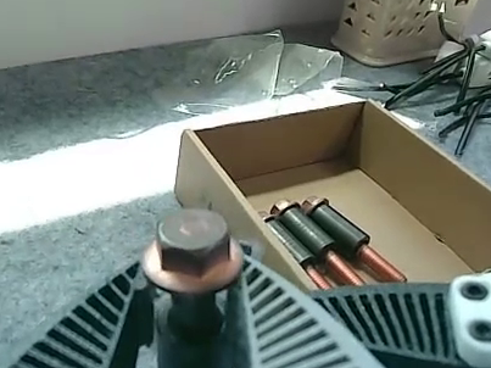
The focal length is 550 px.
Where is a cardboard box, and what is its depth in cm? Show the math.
Location: (441, 226)
Endpoints: (180, 201), (490, 188)
Size in the image = √((490 − 180)² + (201 − 188)²) = 310 px
Actual size ≈ 18.1 cm
Distance = focal length × actual size ÷ size in the image = 550 × 18.1 ÷ 310 = 32.1 cm
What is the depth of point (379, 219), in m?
0.375
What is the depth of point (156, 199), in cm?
36.8
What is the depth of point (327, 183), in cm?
40.0
